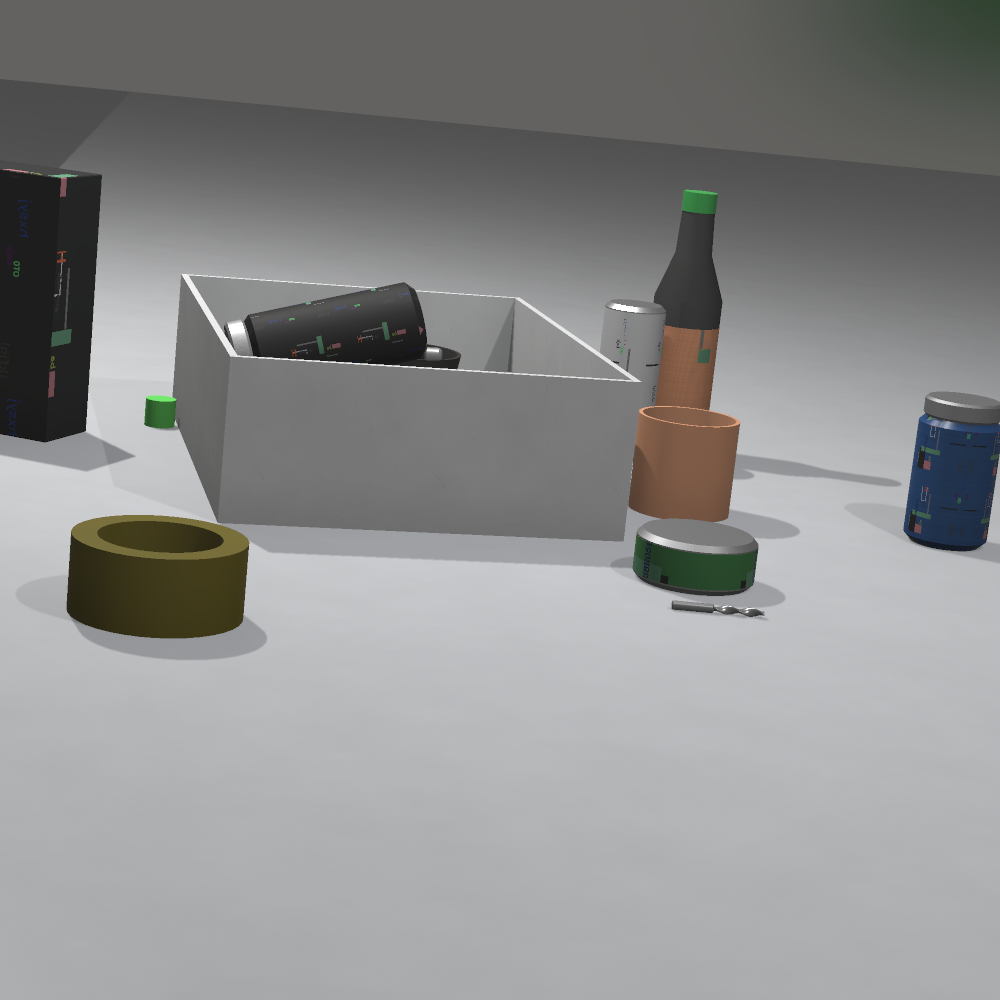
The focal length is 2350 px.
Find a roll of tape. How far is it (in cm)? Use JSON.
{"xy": [157, 579], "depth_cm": 137.2}
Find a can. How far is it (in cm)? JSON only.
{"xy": [695, 557], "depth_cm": 159.6}
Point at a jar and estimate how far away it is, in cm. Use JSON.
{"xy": [953, 471], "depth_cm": 179.9}
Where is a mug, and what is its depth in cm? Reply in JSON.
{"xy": [683, 463], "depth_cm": 181.2}
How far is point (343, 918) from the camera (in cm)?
100.6
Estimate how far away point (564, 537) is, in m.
1.73
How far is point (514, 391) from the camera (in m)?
1.69
